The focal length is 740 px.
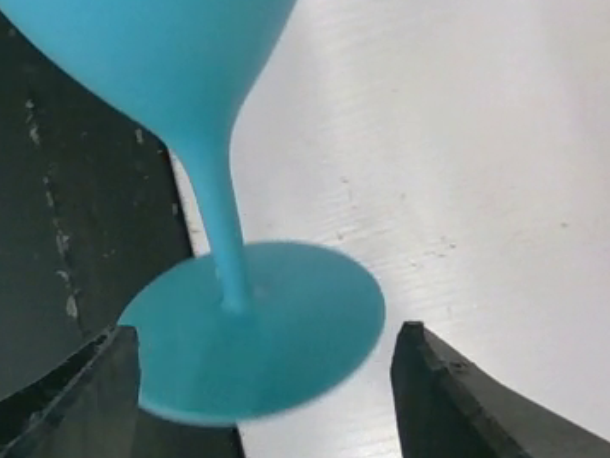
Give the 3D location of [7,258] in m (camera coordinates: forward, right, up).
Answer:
(0.367, -0.151, -0.015)

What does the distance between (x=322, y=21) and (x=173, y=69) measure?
0.250 metres

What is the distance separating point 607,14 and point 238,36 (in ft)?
0.941

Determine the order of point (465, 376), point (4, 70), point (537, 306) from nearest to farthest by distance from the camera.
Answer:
point (465, 376) < point (537, 306) < point (4, 70)

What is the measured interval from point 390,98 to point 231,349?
219mm

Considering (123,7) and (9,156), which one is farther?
(9,156)

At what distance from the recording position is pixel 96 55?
133 millimetres

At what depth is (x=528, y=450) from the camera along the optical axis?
85mm

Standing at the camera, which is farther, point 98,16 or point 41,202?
point 41,202

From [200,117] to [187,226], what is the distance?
0.722 feet

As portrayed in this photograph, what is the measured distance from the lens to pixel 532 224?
35.5 centimetres

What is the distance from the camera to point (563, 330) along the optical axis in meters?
0.349

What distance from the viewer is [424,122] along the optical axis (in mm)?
364

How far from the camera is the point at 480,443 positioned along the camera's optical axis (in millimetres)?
89

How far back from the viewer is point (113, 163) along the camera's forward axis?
0.370m

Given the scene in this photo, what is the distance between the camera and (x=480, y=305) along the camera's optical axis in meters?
0.352

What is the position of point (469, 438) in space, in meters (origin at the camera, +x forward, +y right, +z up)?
(0.092, 0.020, -0.026)

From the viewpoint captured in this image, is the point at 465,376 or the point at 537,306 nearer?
the point at 465,376

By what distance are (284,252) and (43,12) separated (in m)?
0.097

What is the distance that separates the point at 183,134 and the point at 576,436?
0.096m

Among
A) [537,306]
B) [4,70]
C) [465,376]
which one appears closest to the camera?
[465,376]

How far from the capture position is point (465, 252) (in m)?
0.355

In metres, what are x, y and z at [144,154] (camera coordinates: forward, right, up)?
(0.370, -0.081, 0.037)
